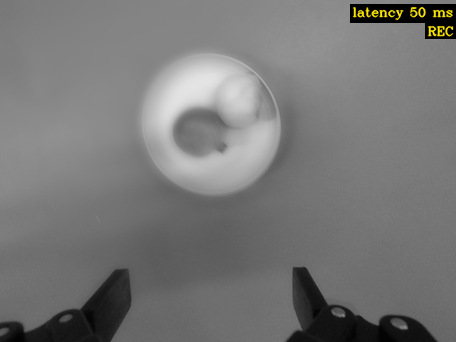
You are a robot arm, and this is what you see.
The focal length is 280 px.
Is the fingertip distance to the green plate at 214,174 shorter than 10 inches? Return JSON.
{"answer": false}
